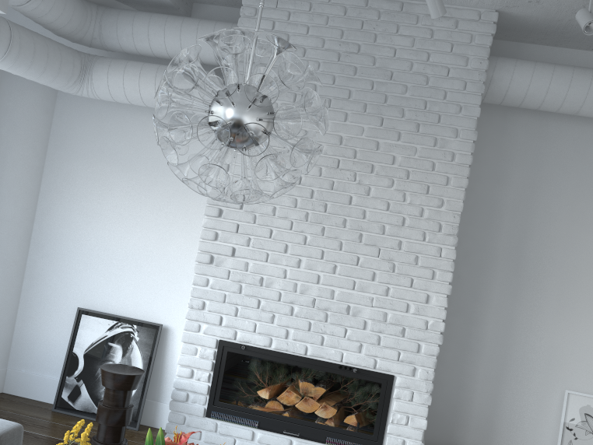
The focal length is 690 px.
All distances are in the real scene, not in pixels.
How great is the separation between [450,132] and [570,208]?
44.3 inches

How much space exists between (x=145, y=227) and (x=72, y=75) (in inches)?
48.4

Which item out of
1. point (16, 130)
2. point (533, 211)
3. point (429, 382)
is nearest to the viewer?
point (429, 382)

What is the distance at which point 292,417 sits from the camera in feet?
14.6

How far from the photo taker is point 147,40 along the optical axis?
4.85 m

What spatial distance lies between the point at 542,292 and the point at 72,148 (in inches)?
145

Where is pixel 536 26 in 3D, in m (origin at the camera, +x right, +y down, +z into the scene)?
(1.57, -1.29, 4.49)

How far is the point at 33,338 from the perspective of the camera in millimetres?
5389

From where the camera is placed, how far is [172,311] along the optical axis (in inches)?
205

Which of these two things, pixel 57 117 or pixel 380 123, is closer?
pixel 380 123

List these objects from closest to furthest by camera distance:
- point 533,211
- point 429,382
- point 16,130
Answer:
1. point 429,382
2. point 533,211
3. point 16,130

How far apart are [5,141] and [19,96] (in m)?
0.35

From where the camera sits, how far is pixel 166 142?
81.9 inches

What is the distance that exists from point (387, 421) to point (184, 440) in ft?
7.91

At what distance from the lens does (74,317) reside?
5.34 meters

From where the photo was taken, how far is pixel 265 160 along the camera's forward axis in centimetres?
205

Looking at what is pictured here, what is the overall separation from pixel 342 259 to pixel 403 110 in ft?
3.37

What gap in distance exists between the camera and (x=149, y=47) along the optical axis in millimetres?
4875

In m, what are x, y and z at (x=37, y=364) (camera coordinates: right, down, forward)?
(-2.01, 1.10, 5.37)

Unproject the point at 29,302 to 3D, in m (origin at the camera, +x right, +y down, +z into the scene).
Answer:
(-2.08, 0.62, 5.41)

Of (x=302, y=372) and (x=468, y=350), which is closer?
(x=302, y=372)

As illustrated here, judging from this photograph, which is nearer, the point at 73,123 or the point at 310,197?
the point at 310,197

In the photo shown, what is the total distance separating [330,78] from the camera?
448 centimetres
